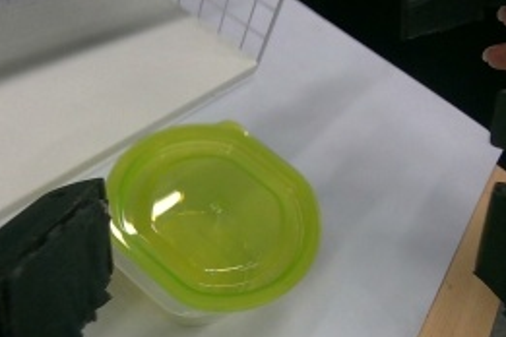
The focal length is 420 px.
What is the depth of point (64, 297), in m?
0.073
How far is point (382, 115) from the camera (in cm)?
41.5
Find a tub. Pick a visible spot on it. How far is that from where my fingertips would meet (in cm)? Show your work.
Where the fingertips would meet: at (291, 214), depth ≈ 11.4 cm
Tub: at (214, 219), depth ≈ 20.6 cm
Ahead = object depth − fingertip depth = 20.6 − 11.4 = 9.2 cm
Right of the fingertips ≈ -3.0 cm
Down from the fingertips ≈ 0.9 cm
Total distance = √(ahead² + right² + down²) = √(9.2² + (-3.0)² + 0.9²) = 9.7 cm
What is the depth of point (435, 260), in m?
0.315
